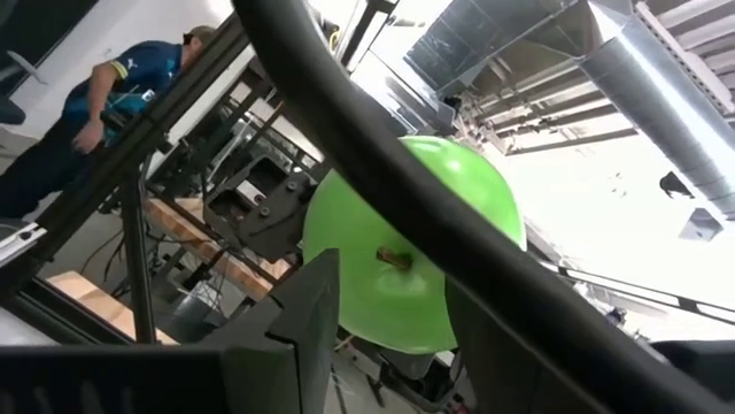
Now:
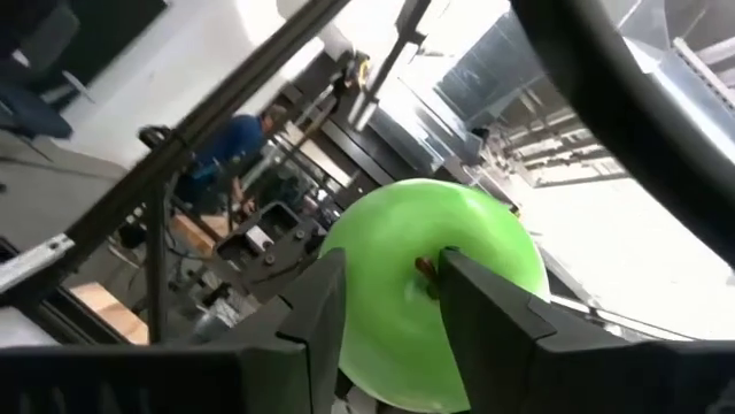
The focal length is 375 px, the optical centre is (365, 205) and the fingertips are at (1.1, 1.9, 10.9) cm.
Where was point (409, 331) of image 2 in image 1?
[396, 294]
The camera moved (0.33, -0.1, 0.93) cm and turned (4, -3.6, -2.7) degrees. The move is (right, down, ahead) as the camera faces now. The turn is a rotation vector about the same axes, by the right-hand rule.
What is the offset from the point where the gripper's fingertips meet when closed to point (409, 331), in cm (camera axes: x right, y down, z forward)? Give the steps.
Match in image 1: (396, 294)
Lens distortion: small, but there's too little parallax to triangulate reliably
Estimated depth ≈ 10.6 cm
Right of the camera = (x - centre x) × depth / focal length = (409 - 365) × 10.6 / 375 = 1.2 cm
Down from the camera = (y - centre y) × depth / focal length = (331 - 205) × 10.6 / 375 = 3.6 cm
From the fingertips = (right, down, depth) - fingertips = (1.2, 3.6, 10.6) - (1.1, 1.9, 10.9) = (0.1, 1.7, -0.3) cm
Would the fingertips close on that exact spot? maybe
